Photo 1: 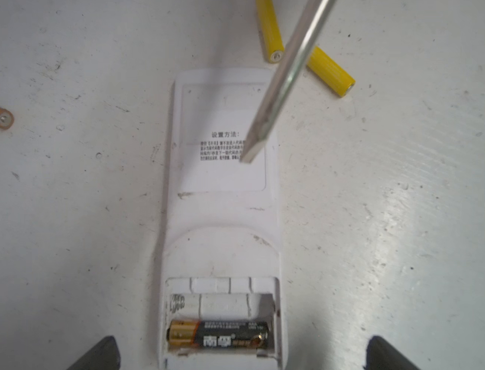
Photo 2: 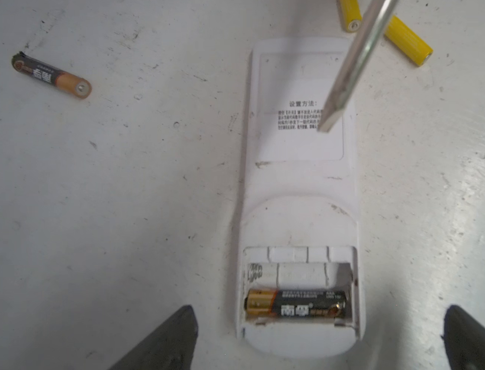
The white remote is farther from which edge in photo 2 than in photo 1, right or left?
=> left
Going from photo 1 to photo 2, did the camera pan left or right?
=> left
